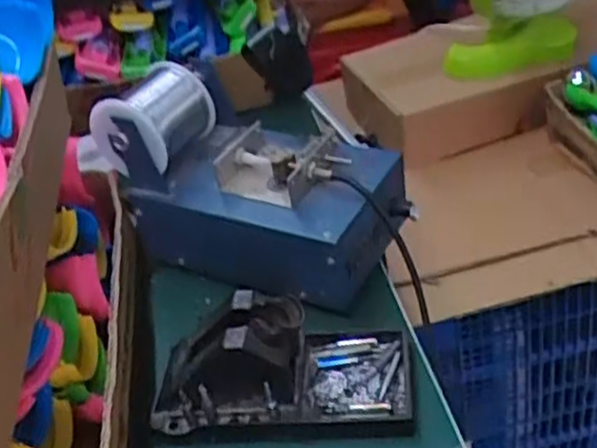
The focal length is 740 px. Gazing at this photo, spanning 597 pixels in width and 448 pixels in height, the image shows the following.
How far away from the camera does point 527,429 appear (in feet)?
3.352

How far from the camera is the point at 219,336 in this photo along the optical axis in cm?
43.9

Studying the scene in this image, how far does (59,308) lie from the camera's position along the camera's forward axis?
45.1 cm

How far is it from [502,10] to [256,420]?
27.57 inches

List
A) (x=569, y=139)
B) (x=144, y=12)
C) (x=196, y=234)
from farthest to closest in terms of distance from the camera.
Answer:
(x=569, y=139) > (x=144, y=12) > (x=196, y=234)

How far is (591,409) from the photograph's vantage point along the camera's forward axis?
1.011m

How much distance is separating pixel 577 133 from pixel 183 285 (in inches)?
20.38

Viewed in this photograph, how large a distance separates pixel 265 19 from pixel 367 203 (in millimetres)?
375

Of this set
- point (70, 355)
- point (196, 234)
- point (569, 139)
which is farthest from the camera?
point (569, 139)

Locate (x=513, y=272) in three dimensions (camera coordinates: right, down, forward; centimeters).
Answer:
(22.9, 5.1, 77.9)

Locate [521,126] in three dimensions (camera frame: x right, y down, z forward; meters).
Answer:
(0.306, -0.134, 1.006)

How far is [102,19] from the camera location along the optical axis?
2.322ft

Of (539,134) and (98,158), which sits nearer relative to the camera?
(98,158)

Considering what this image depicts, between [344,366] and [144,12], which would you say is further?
[144,12]

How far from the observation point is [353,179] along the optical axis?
51.0cm

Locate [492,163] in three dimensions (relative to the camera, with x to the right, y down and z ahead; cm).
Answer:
(24.3, -7.6, 92.0)

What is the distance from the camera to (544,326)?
0.891 m

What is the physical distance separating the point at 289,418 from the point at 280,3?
48.7 cm

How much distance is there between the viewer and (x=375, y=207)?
1.663 ft

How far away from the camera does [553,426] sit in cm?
102.0

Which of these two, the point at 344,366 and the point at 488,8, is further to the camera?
the point at 488,8

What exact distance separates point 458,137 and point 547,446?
459mm

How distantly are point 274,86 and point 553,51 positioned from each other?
0.559 m
